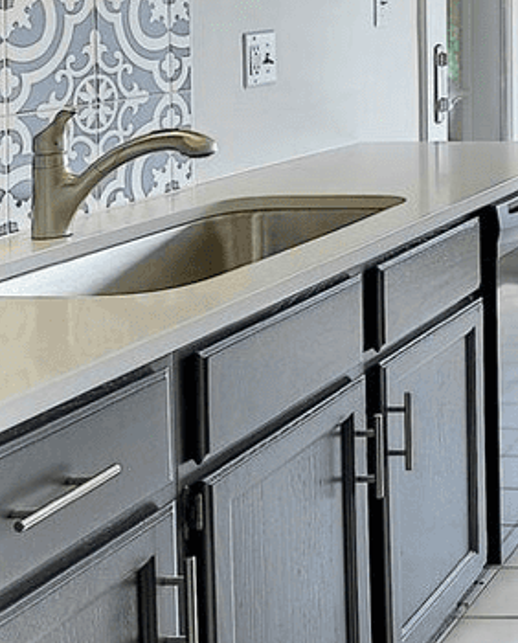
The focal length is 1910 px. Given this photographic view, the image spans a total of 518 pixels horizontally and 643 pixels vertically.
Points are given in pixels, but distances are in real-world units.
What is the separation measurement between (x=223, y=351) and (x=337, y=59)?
9.13 feet

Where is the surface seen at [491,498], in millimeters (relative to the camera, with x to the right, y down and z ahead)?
(464, 352, 3880)

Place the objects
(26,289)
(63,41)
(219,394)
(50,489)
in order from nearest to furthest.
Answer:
(50,489) < (219,394) < (26,289) < (63,41)

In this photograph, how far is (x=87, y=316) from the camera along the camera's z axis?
88.2 inches

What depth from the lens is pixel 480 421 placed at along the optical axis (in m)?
3.77

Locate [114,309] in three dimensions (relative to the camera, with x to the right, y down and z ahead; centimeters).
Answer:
(-17, -1, 231)

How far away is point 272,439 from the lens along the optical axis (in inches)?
100

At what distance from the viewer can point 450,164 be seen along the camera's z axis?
4.32 meters

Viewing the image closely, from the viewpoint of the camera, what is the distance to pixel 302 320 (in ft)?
8.76

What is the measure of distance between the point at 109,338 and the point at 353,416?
0.90 meters

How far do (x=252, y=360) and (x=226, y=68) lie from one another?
1.87 m

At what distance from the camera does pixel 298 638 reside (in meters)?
2.71

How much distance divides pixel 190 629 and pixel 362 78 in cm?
320

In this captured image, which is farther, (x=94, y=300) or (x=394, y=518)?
(x=394, y=518)

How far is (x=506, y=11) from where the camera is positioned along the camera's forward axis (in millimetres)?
6708

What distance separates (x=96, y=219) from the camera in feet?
11.1

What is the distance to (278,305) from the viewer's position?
2.59 metres

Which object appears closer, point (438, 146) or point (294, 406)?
point (294, 406)

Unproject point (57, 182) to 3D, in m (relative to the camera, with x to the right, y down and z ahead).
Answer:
(-0.32, -0.22, 3.04)

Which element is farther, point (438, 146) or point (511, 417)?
point (438, 146)

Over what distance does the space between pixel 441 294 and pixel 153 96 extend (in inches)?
30.4

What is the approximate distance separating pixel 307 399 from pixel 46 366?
861 mm

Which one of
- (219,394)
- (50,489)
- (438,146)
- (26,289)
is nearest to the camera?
(50,489)
